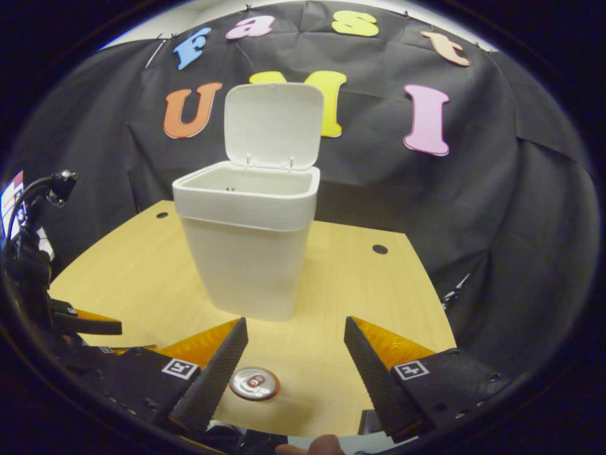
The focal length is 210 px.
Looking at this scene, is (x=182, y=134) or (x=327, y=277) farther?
(x=182, y=134)

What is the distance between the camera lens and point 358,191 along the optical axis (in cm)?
68.2

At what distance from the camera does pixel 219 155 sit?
70.6 cm

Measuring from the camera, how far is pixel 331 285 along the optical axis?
0.465 meters

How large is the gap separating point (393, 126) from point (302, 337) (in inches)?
28.35

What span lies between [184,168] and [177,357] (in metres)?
0.903

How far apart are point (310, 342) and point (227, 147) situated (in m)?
0.466

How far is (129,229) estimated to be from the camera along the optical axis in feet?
1.860

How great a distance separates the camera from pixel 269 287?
303 millimetres

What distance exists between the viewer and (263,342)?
30.9 cm

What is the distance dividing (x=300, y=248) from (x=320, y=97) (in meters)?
0.298

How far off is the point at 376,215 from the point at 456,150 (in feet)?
1.419

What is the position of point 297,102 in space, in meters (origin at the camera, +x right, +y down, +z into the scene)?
(-0.008, -0.257, 0.298)

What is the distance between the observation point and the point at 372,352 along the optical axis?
87 mm

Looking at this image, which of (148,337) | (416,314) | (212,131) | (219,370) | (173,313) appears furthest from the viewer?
(212,131)

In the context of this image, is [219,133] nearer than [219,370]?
No

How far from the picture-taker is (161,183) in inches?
31.50

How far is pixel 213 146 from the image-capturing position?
2.260 ft

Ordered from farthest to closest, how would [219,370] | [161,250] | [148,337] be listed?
[161,250] > [148,337] > [219,370]

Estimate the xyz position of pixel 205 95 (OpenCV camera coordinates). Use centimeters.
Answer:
(-40.2, -63.7, 58.5)

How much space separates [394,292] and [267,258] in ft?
1.191

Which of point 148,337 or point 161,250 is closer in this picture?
point 148,337

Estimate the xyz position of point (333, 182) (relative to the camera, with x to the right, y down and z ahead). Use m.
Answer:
(0.107, -0.177, 0.683)
